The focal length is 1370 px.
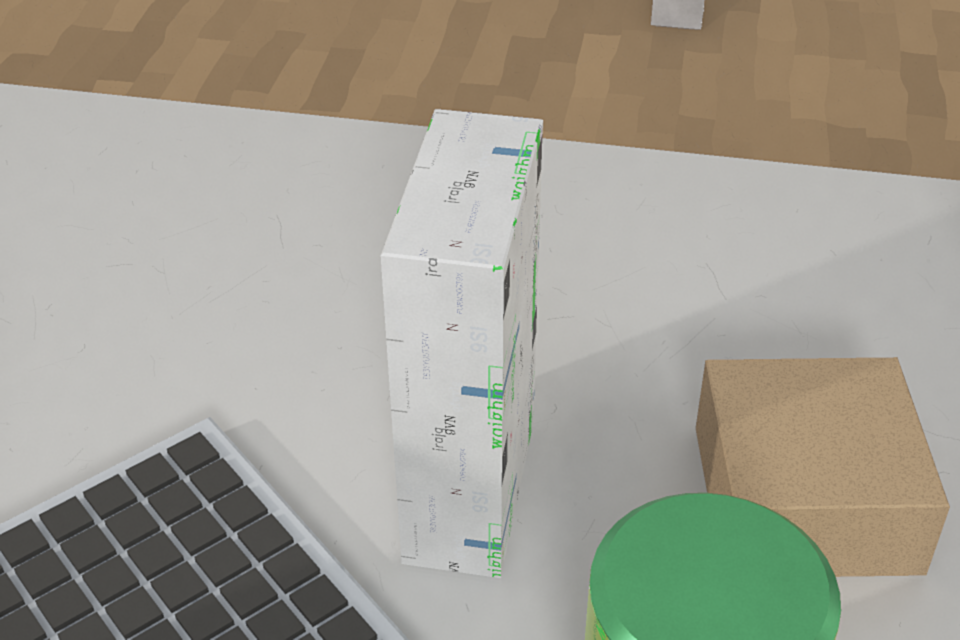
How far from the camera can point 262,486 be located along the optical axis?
55.9 cm

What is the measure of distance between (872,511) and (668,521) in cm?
12.9

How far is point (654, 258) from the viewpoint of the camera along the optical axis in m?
0.688

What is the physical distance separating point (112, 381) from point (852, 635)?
0.339 m

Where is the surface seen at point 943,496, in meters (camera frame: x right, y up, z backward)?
(0.174, -0.066, -0.515)

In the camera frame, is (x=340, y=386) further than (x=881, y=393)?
Yes

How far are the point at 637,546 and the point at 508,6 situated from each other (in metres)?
1.929

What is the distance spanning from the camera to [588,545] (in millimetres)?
553

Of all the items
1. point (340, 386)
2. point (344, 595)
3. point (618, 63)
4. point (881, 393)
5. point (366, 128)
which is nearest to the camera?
point (344, 595)

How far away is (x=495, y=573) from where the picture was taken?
539 millimetres

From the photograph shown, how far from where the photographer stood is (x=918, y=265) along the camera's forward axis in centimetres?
68.3

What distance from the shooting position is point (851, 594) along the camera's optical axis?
535 millimetres

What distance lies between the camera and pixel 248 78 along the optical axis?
2092 millimetres

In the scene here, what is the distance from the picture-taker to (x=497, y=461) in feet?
1.624

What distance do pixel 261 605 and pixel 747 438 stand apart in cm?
19.8

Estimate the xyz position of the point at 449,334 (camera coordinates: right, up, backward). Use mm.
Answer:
(-10, -5, -457)

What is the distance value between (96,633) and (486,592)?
147mm

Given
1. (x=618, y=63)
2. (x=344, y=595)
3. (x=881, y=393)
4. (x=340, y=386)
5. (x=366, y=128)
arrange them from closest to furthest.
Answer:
(x=344, y=595), (x=881, y=393), (x=340, y=386), (x=366, y=128), (x=618, y=63)

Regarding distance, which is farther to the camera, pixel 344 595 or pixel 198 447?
pixel 198 447

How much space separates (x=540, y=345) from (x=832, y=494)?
0.562ft

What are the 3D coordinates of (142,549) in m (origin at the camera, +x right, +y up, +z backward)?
(-0.131, -0.089, -0.531)

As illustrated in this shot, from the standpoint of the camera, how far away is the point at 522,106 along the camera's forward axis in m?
2.031
